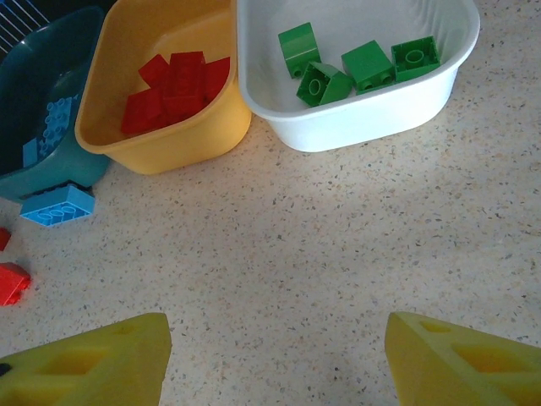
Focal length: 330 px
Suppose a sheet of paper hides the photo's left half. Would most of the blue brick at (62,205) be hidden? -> yes
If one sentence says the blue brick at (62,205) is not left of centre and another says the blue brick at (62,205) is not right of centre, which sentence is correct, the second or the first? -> the second
